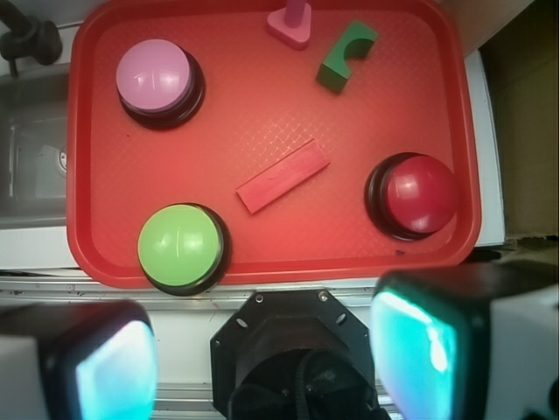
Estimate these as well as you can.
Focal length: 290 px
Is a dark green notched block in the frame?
yes
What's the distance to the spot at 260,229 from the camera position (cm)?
31.0 centimeters
